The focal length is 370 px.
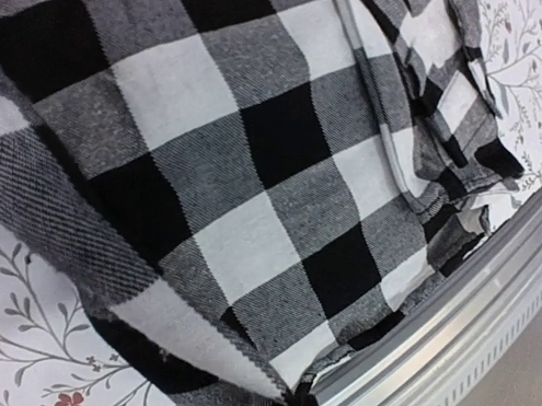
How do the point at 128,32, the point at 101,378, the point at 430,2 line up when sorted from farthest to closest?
the point at 430,2, the point at 101,378, the point at 128,32

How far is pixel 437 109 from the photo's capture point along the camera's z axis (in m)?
0.189

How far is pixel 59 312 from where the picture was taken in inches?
5.46

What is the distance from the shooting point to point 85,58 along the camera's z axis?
0.404ft

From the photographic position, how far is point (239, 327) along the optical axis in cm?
16.3

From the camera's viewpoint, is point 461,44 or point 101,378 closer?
point 101,378

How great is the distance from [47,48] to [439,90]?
0.646 feet

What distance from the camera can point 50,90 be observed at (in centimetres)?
11.9

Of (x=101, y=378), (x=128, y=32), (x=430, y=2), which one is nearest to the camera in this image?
(x=128, y=32)

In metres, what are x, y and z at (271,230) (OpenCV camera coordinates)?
(0.000, 0.012, 0.167)

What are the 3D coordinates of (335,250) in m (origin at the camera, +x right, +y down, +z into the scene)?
(0.032, 0.024, 0.184)

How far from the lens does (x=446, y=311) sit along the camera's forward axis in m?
0.251

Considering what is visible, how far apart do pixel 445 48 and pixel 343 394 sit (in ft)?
0.746

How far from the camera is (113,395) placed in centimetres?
15.3

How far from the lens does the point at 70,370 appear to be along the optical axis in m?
0.142

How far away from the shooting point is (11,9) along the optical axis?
0.109m

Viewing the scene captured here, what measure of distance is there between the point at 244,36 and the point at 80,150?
8.2 cm

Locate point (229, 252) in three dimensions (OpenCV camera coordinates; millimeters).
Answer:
(-18, 21, 157)

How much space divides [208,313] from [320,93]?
0.112 m

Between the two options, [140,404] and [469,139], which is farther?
[469,139]

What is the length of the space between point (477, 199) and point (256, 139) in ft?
0.494

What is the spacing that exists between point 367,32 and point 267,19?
0.157 feet

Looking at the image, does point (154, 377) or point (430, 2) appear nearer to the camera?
point (154, 377)
